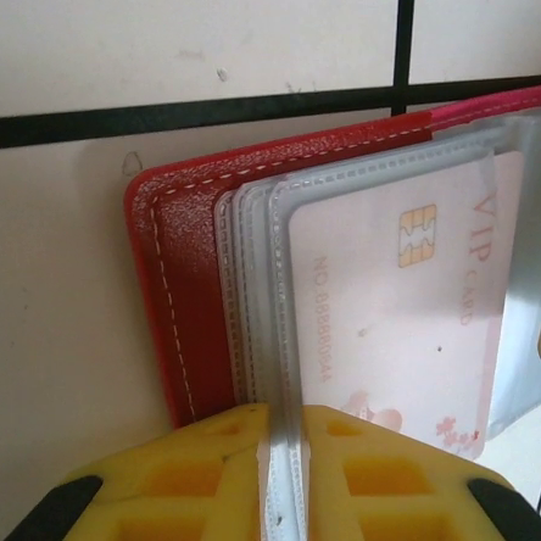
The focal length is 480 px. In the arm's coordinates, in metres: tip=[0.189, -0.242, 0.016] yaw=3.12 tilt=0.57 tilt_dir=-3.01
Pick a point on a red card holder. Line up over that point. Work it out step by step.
Red card holder: at (171, 199)
Going straight down, the gripper lands at: (282, 423)
Gap right in the picture ≈ -0.017 m
Gap up in the picture ≈ 0.047 m
Picture right, in the arm's axes = (cos(yaw), sin(yaw)) = (cos(3.12), sin(3.12)) = (-1.000, 0.022)
Picture up, in the arm's axes = (-sin(yaw), cos(yaw)) = (-0.022, -1.000)
Move = gap right × picture right + gap up × picture up = -0.017 × (-1.000, 0.022) + 0.047 × (-0.022, -1.000) = (0.016, -0.047) m
Target = tip + move = (0.189, -0.242) + (0.016, -0.047) = (0.205, -0.289) m
Distance to move = √(0.016² + (-0.047)²) = 0.050 m
Lined up to begin with (within 0.02 m)? 0.050 ≥ 0.02, so no
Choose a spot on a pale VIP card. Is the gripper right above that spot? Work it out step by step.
Pale VIP card: at (400, 263)
Going straight down, the gripper lands at: (282, 423)
Gap right in the picture ≈ 0.025 m
Gap up in the picture ≈ 0.030 m
Picture right, in the arm's axes = (cos(yaw), sin(yaw)) = (cos(3.12), sin(3.12)) = (-1.000, 0.022)
Picture up, in the arm's axes = (-sin(yaw), cos(yaw)) = (-0.022, -1.000)
Move = gap right × picture right + gap up × picture up = 0.025 × (-1.000, 0.022) + 0.030 × (-0.022, -1.000) = (-0.026, -0.029) m
Target = tip + move = (0.189, -0.242) + (-0.026, -0.029) = (0.163, -0.271) m
Distance to move = √((-0.026)² + (-0.029)²) = 0.039 m
Lined up (within 0.02 m)? 0.039 ≥ 0.02, so no
